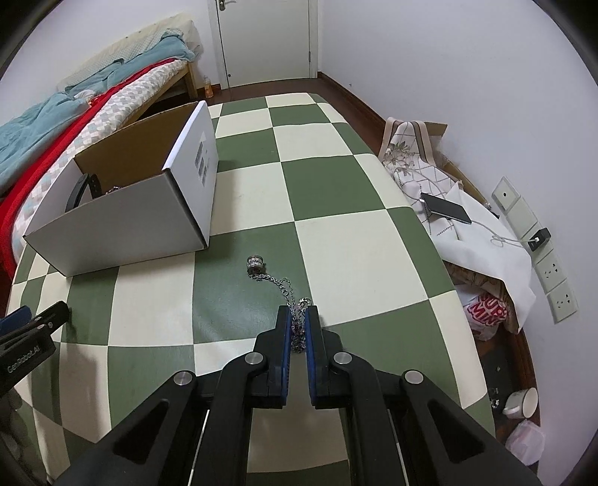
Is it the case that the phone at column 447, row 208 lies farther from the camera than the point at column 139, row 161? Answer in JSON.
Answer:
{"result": true}
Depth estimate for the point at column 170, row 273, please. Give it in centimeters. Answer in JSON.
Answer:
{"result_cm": 14.9}
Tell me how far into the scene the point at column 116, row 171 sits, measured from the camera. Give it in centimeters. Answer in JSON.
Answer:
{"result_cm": 19.1}
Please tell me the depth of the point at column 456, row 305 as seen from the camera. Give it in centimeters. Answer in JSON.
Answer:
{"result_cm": 12.9}
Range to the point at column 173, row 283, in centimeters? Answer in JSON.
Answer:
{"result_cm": 14.4}
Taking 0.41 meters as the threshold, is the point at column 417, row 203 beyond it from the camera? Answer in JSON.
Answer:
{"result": true}
